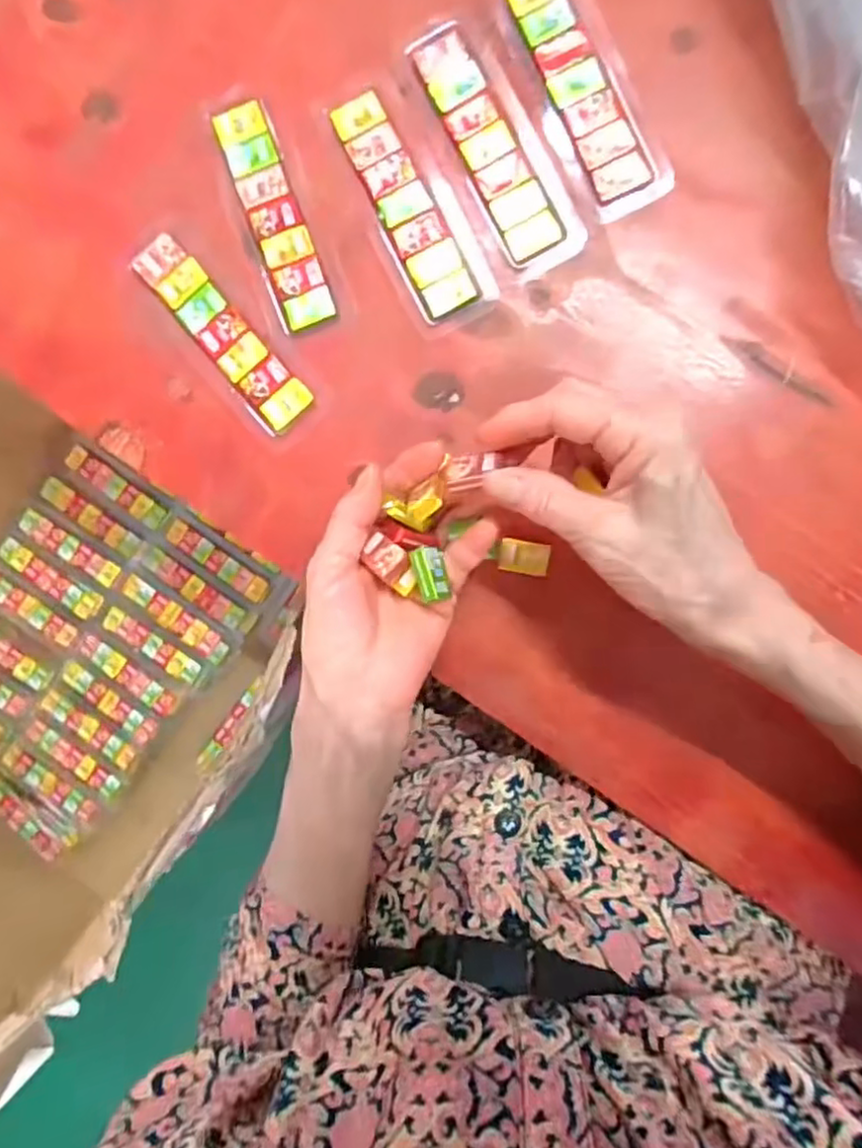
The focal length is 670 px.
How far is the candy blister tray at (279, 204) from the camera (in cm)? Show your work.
Edges: (234, 105), (315, 328)
Real size ≈ 12.5 cm
Size in pixels = sqrt((315 - 234)^2 + (328 - 105)^2) = 237 px
Distance = focal length * real size / size in pixels = 670 * 12.5 / 237 = 35.3 cm
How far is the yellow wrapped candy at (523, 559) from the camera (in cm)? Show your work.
Edges: (496, 552), (549, 562)
Real size ≈ 2.9 cm
Size in pixels = sqrt((549 - 496)^2 + (562 - 552)^2) = 54 px
Distance = focal length * real size / size in pixels = 670 * 2.9 / 54 = 36.0 cm
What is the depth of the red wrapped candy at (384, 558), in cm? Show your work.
Edges: (365, 542), (405, 572)
Real size ≈ 2.3 cm
Size in pixels = sqrt((405 - 365)^2 + (572 - 542)^2) = 50 px
Distance = focal length * real size / size in pixels = 670 * 2.3 / 50 = 30.8 cm
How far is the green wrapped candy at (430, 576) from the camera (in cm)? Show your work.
Edges: (423, 546), (435, 604)
Real size ≈ 2.7 cm
Size in pixels = sqrt((435 - 423)^2 + (604 - 546)^2) = 59 px
Distance = focal length * real size / size in pixels = 670 * 2.7 / 59 = 30.7 cm
